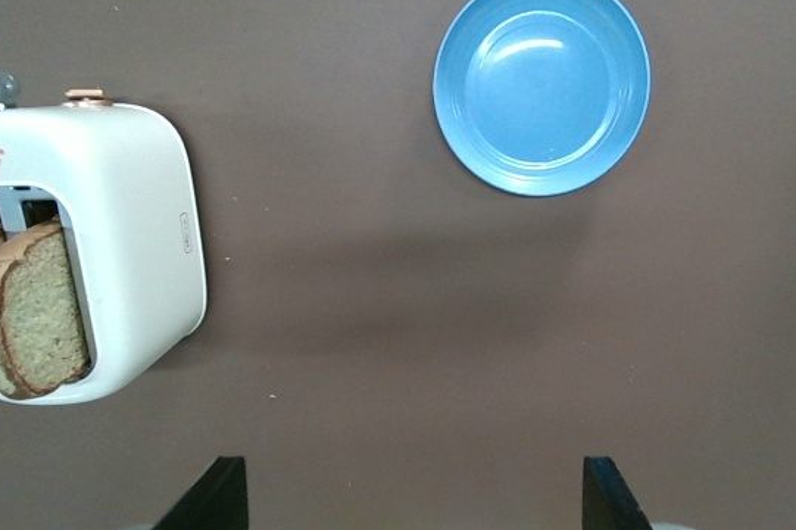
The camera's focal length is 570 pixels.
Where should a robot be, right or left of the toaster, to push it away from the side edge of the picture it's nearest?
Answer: left
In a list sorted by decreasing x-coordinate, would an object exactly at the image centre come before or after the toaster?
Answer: before
